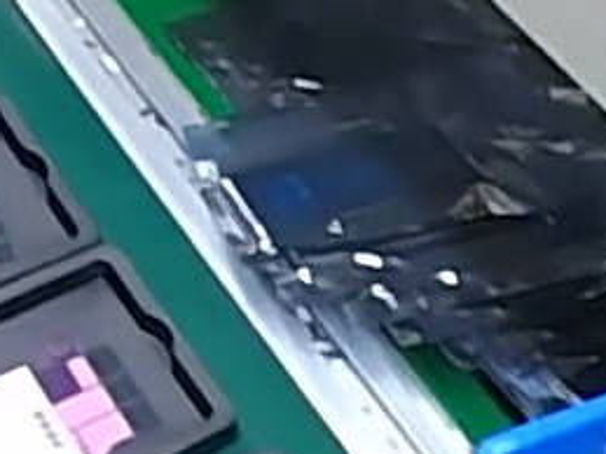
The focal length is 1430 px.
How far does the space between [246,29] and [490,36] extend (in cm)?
10.9

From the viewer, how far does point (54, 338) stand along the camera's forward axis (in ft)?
1.715

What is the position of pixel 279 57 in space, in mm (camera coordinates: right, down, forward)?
(-11, -75, 634)

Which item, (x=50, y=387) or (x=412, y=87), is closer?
(x=50, y=387)

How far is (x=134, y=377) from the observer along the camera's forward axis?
51.9cm

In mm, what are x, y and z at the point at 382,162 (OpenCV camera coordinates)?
(32, -26, 580)

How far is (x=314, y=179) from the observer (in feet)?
1.841

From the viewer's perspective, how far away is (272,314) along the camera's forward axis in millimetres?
562

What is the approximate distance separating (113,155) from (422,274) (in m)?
0.147

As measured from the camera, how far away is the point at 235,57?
635 millimetres

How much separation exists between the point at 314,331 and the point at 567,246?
101 millimetres

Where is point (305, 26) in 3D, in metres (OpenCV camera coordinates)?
(0.001, -0.091, 0.648)

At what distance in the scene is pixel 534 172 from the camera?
58.2cm

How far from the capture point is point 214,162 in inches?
23.13

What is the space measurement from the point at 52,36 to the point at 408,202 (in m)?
0.193

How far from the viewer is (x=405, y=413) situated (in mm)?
541

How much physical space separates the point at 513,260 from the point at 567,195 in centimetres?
3.8

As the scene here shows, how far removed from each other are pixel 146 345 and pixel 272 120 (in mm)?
122

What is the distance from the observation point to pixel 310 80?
2.036 ft

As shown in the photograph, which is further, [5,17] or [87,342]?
[5,17]
